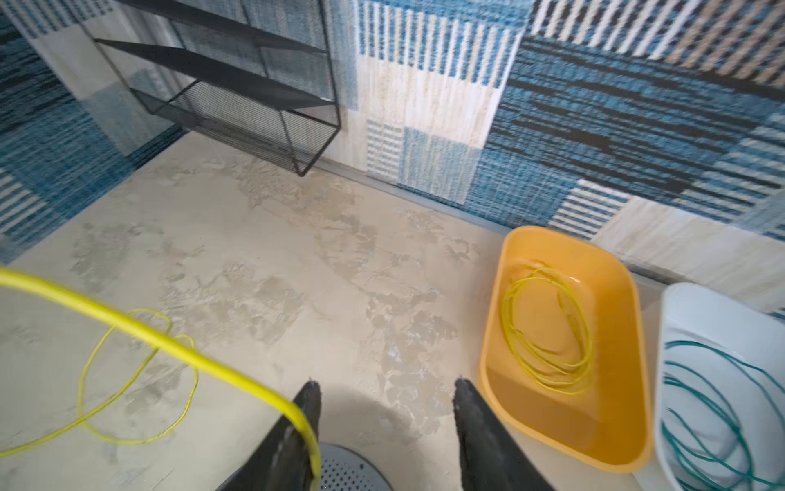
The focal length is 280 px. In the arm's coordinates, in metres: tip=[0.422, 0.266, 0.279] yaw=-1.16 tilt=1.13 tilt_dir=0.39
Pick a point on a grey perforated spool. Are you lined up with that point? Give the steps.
Grey perforated spool: pixel (350, 473)
Going straight down, the gripper lands at: (376, 450)
Error right in the image ≈ -0.023 m
Error up in the image ≈ -0.018 m
Image right, in the arm's axes = (cos(yaw), sin(yaw)) = (cos(-1.16), sin(-1.16)) = (0.399, -0.917)
Image up, in the arm's axes = (-sin(yaw), cos(yaw)) = (0.917, 0.399)
Move = error right × image right + error up × image up = -0.023 × (0.399, -0.917) + (-0.018) × (0.917, 0.399) = (-0.026, 0.014) m
Goal = tip + move = (0.422, 0.266) + (-0.026, 0.014) = (0.396, 0.280) m
Length of the move = √((-0.026)² + 0.014²) = 0.030 m
Lined up (within 0.02 m)? 0.030 ≥ 0.02, so no
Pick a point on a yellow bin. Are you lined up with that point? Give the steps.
Yellow bin: pixel (595, 423)
Going straight down, the gripper lands at: (376, 450)
Error right in the image ≈ 0.245 m
Error up in the image ≈ 0.020 m
Image right, in the arm's axes = (cos(yaw), sin(yaw)) = (cos(-1.16), sin(-1.16)) = (0.399, -0.917)
Image up, in the arm's axes = (-sin(yaw), cos(yaw)) = (0.917, 0.399)
Move = error right × image right + error up × image up = 0.245 × (0.399, -0.917) + 0.020 × (0.917, 0.399) = (0.116, -0.217) m
Goal = tip + move = (0.422, 0.266) + (0.116, -0.217) = (0.538, 0.049) m
Length of the move = √(0.116² + (-0.217)²) = 0.246 m
Lined up (within 0.02 m)? 0.246 ≥ 0.02, so no
